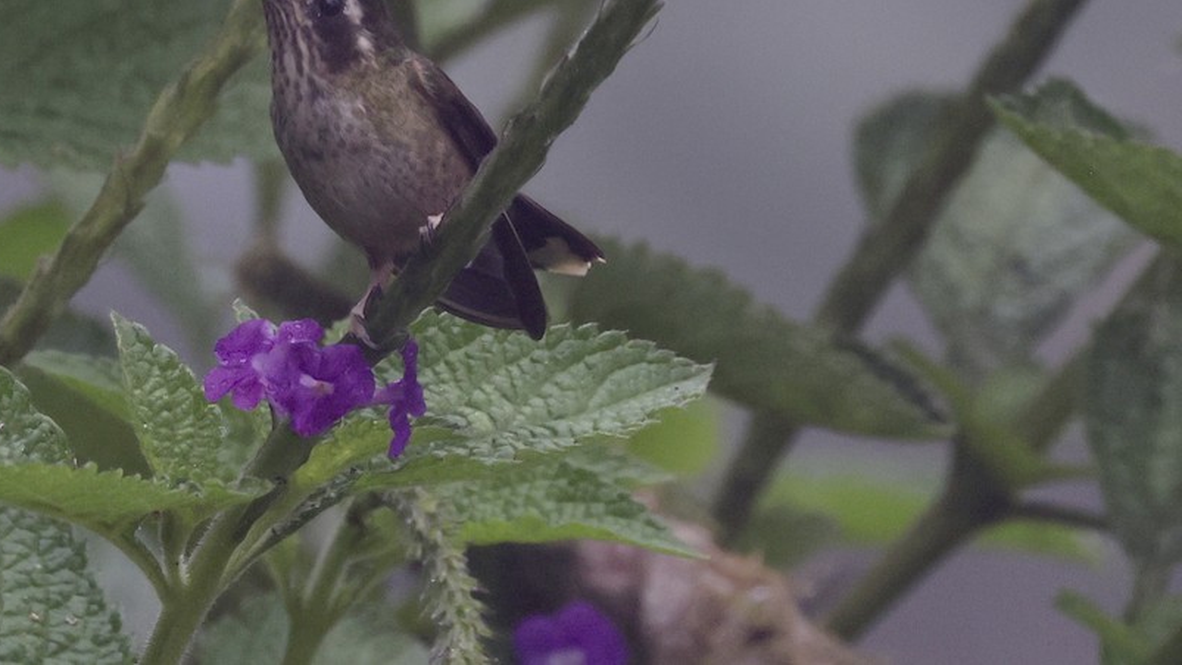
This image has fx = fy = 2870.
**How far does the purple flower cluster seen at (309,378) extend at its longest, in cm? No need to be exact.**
3

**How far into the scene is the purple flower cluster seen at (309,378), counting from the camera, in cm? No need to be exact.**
38

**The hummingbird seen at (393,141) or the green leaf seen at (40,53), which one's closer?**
hummingbird

